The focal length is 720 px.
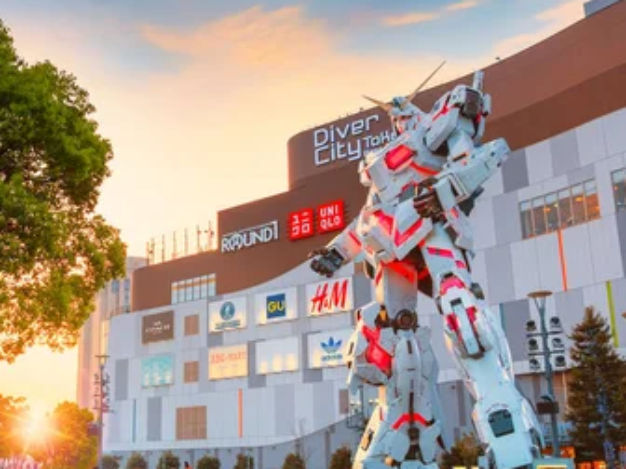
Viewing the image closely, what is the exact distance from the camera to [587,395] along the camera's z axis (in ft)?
132

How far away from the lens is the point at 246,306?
6769 cm

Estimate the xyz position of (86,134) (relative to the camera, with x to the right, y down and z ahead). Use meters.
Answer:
(-4.66, -2.06, 14.39)

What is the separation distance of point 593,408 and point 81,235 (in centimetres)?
3306

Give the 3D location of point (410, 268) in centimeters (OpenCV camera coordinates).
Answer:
(244, 90, 1869)

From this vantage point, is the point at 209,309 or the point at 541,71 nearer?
the point at 541,71

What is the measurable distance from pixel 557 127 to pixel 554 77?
3.71m

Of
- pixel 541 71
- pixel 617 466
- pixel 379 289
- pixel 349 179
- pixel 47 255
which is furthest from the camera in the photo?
pixel 349 179

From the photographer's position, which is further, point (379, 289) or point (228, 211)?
point (228, 211)

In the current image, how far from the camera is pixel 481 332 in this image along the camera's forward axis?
17.1 m

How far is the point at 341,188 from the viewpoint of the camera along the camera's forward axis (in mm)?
63737

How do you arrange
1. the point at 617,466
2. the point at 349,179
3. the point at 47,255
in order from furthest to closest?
the point at 349,179
the point at 617,466
the point at 47,255

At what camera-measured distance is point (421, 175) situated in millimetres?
18962

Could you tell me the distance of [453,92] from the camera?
1851 centimetres

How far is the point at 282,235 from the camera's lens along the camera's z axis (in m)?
67.6

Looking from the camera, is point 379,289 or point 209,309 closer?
point 379,289

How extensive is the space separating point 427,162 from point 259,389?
1940 inches

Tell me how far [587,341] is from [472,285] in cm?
2675

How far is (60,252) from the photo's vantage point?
13.8 metres

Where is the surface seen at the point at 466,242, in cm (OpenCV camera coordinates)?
(368, 23, 1812)

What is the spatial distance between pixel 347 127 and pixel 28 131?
177 feet

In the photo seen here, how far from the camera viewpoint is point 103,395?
74.0m

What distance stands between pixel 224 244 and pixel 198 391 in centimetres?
1487
